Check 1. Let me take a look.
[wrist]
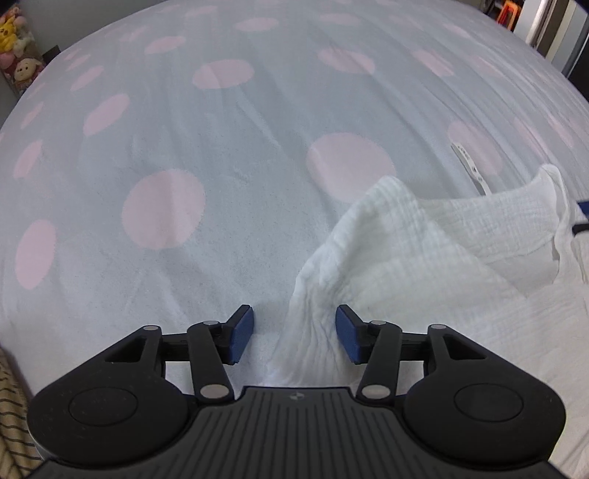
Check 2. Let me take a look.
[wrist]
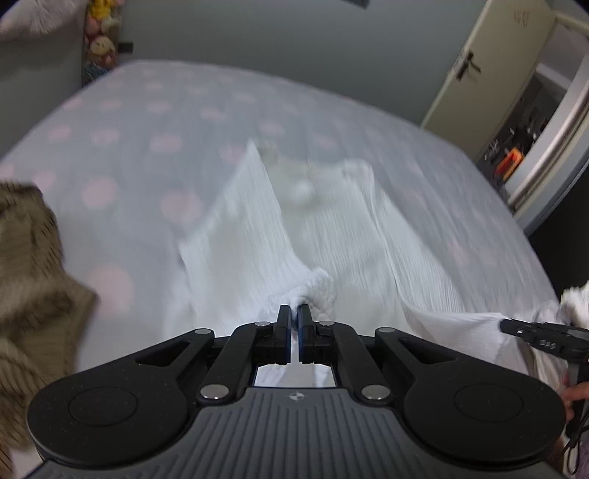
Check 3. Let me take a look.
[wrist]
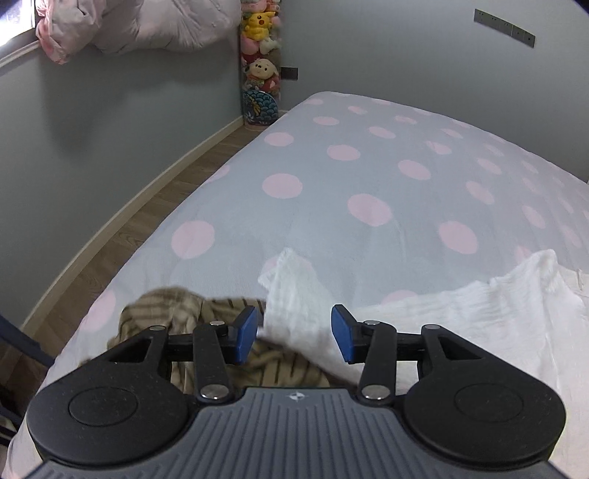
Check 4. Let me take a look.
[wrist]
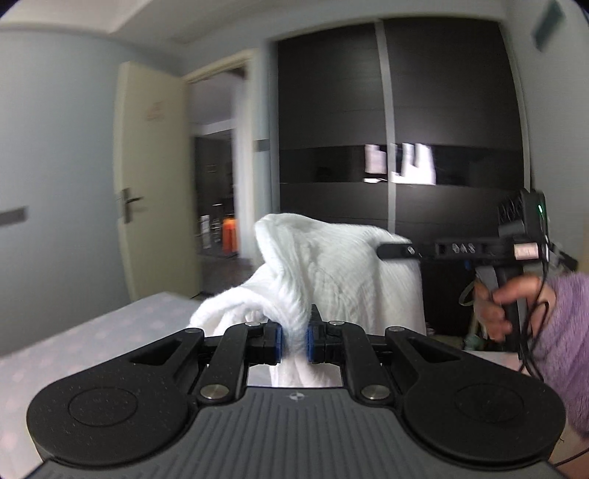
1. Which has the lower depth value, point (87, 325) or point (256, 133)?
Point (87, 325).
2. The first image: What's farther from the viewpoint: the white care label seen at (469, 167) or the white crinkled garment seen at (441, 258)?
The white care label.
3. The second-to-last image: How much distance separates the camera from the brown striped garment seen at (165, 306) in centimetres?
About 22.9 cm.
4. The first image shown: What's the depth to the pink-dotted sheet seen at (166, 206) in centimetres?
About 18.2 cm.
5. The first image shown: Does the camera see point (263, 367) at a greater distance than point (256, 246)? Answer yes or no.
No.
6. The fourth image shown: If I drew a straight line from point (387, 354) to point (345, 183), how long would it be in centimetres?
About 172.3 cm.
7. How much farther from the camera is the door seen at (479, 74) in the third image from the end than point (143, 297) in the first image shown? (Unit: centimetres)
117.9 cm.
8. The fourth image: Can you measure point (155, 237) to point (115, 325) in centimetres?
About 102.4 cm.
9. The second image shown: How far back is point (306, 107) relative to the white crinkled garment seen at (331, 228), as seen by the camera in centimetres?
About 35.5 cm.
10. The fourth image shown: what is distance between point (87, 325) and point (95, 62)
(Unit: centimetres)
About 176.4 cm.
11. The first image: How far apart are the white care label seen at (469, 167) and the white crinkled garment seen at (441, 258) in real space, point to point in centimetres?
About 11.0 cm.
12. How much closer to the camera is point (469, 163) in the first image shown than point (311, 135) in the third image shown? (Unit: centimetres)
38.1 cm.
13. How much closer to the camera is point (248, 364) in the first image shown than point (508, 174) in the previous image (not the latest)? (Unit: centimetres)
41.3 cm.
